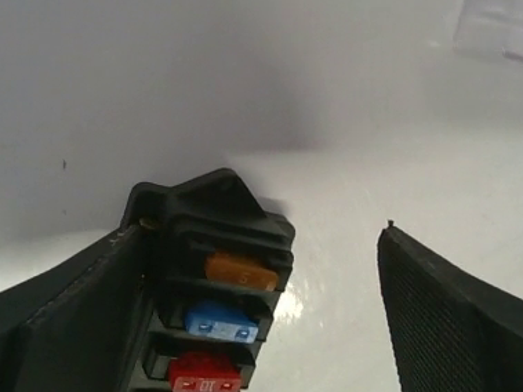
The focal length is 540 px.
The hand is nearer to either the red fuse at (x=206, y=373) or the small orange fuse at (x=224, y=268), and that one is the small orange fuse.
The distance between the lens and the small blue fuse at (x=209, y=318) is 14 centimeters.
